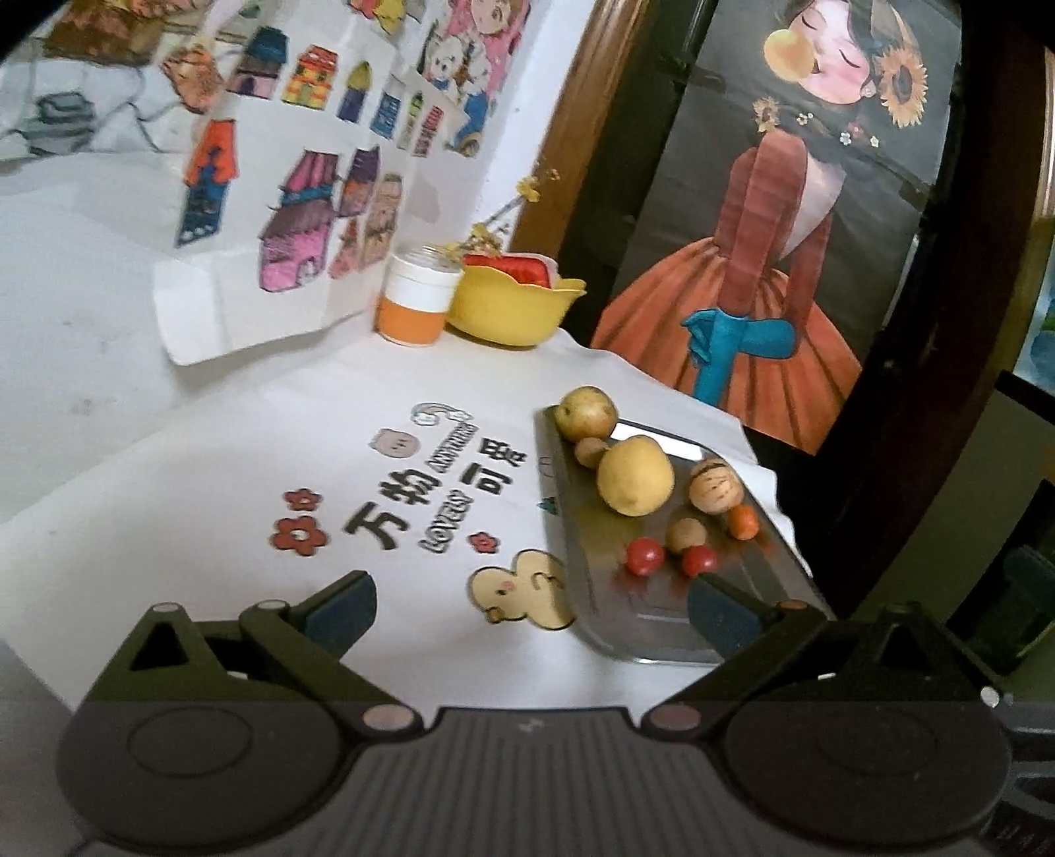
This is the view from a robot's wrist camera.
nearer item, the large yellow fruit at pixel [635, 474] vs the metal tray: the metal tray
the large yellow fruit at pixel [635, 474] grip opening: 6 centimeters
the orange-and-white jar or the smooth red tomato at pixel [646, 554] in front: the smooth red tomato
